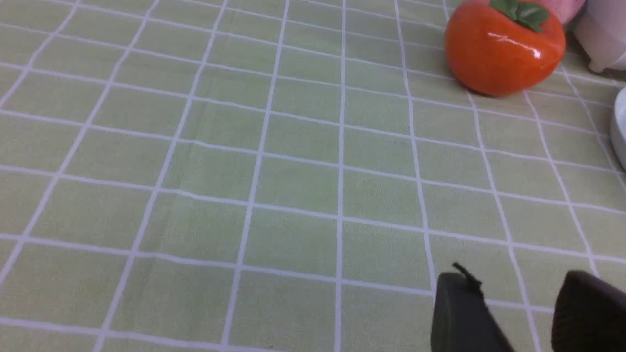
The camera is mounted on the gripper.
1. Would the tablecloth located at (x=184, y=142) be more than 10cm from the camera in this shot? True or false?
True
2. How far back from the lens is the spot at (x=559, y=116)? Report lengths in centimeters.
~35.4cm
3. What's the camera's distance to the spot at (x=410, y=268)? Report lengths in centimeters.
~25.0cm
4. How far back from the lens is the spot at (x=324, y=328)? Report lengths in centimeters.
~21.5cm
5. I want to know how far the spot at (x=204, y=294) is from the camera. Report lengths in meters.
~0.215m
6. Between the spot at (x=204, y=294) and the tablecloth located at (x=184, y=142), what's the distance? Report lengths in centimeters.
~9.9cm
